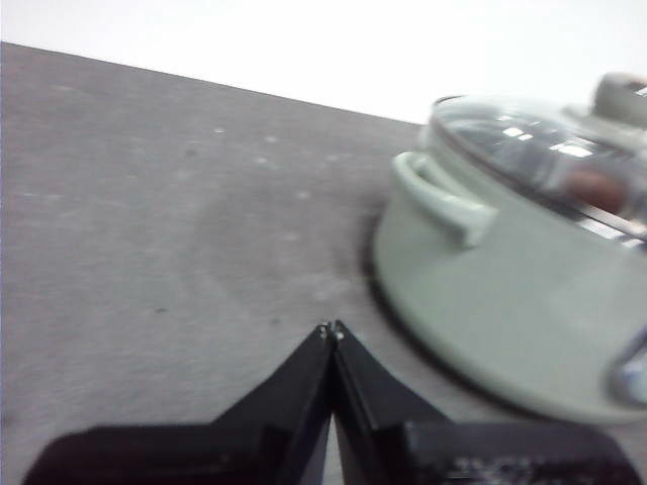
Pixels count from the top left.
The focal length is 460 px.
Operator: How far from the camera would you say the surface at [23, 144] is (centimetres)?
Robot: 41.7 centimetres
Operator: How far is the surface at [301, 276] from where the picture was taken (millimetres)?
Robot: 360 millimetres
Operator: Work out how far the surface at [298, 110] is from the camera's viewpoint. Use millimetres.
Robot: 719 millimetres
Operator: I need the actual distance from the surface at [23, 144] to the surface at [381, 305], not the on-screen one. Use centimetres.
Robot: 35.1 centimetres
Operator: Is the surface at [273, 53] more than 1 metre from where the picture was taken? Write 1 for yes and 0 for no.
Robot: 0
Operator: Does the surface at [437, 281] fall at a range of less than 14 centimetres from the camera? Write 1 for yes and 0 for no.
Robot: 0
